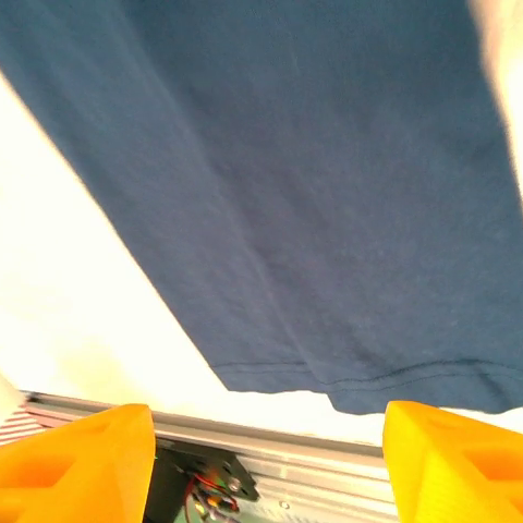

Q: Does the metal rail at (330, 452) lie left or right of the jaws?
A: Right.
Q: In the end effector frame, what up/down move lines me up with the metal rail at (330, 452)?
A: 7.4in down.
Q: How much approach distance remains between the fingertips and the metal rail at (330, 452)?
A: Around 5.9in forward.
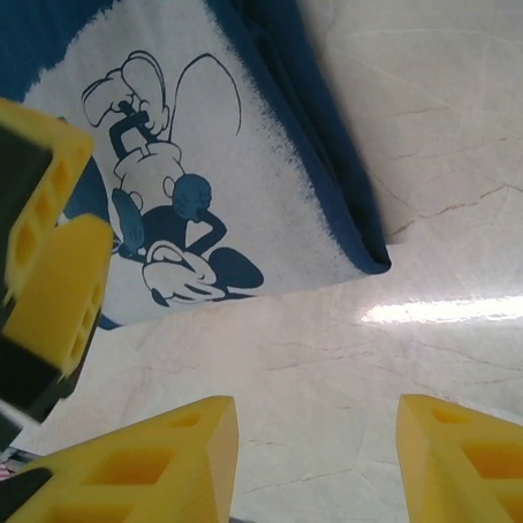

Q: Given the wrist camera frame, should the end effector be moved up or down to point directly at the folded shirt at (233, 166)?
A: Move the hand up.
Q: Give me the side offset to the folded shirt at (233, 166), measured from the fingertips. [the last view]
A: Something like 1.3in left.
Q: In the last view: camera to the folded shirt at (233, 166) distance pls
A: Roughly 7.1in from the viewpoint.
